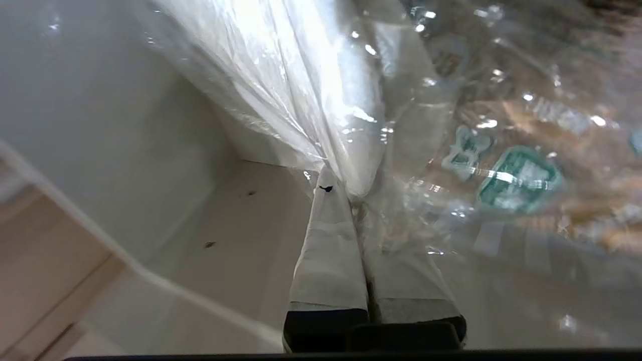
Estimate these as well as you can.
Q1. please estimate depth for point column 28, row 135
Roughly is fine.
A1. 0.21 m.

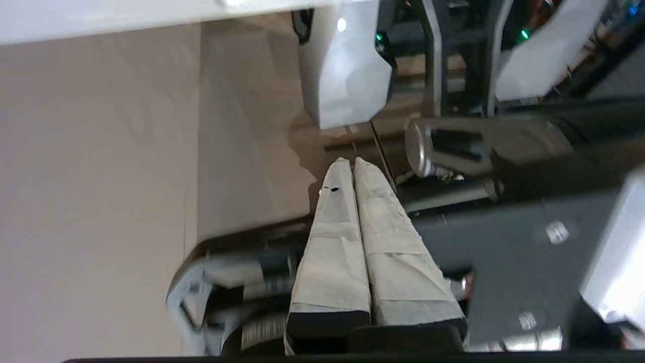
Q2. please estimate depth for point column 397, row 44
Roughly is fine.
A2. 0.63 m.

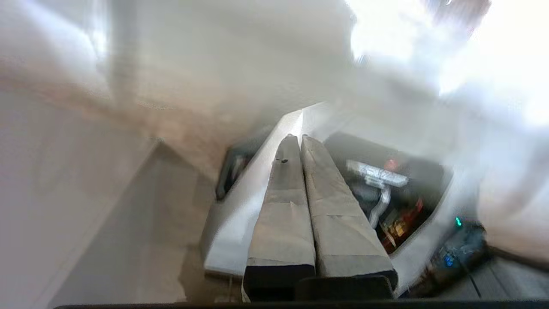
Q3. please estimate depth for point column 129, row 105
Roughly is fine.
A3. 0.77 m.

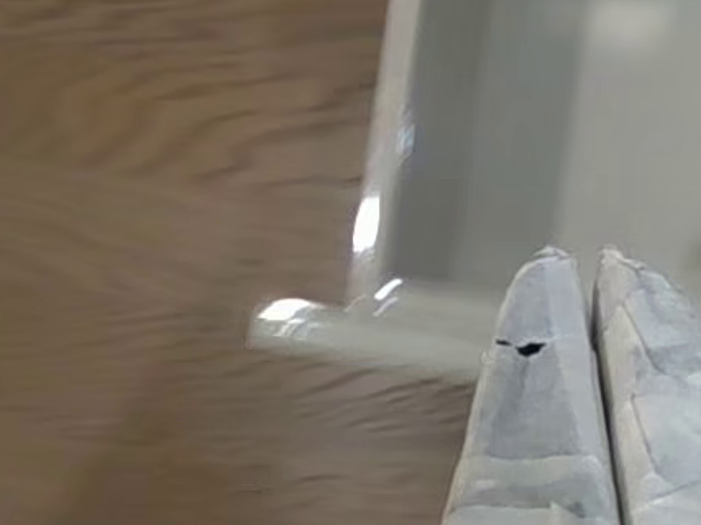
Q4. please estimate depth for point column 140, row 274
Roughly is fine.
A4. 1.21 m.

